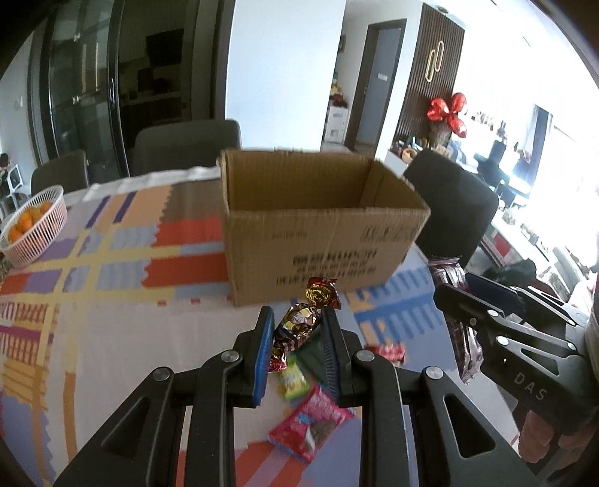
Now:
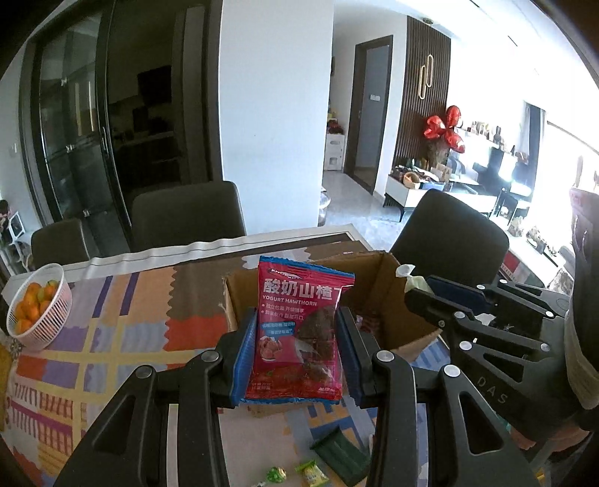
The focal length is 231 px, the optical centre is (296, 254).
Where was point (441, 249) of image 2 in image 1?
[432, 203]
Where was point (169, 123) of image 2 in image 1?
[174, 84]
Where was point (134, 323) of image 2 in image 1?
[126, 228]
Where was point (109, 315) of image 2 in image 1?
[102, 225]
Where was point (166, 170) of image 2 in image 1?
hidden
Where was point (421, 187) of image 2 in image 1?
hidden
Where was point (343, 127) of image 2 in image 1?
[347, 101]
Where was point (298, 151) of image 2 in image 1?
[301, 111]
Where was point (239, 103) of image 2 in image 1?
[247, 61]
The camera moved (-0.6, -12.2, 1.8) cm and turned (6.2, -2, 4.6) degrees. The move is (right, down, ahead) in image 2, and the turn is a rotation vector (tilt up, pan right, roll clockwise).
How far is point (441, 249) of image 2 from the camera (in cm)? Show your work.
Same point in image 1: (432, 203)
Lens distortion: too large to triangulate
Depth ≈ 65.5 cm
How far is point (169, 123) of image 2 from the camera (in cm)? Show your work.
Same point in image 1: (174, 84)
Lens distortion: too large to triangulate
Depth ≈ 247.6 cm
